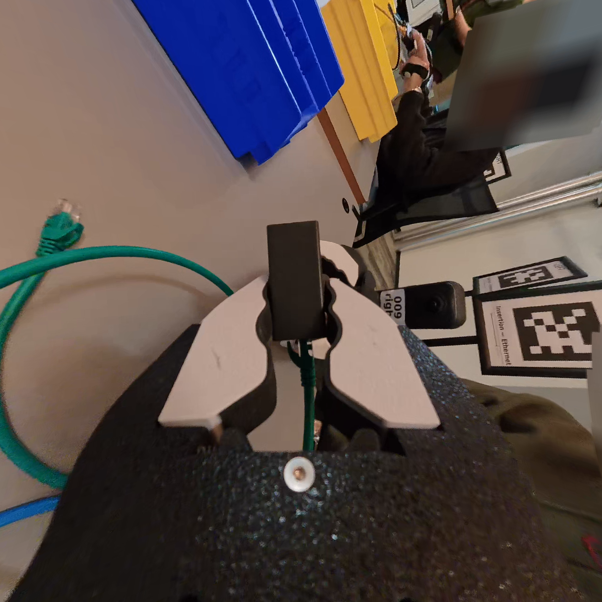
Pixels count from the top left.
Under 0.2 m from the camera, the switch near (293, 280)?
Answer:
Yes.
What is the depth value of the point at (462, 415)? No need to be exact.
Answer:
0.06 m.
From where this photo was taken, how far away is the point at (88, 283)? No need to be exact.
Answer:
0.17 m.
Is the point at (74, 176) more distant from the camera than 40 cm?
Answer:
No.
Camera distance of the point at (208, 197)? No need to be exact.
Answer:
0.26 m.
